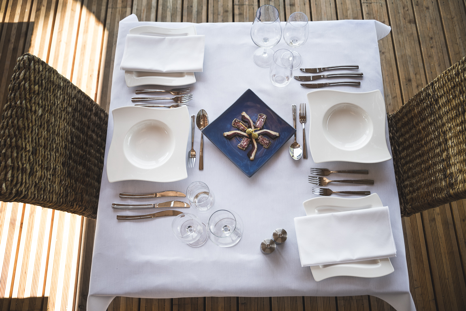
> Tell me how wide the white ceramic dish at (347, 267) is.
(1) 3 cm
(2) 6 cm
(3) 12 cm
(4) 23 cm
(4)
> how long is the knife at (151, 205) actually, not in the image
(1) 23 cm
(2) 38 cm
(1)
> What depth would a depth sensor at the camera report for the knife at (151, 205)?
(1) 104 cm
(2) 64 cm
(1)
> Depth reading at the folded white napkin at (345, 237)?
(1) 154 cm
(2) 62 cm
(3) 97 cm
(3)
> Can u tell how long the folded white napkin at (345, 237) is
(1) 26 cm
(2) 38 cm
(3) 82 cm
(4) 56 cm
(1)
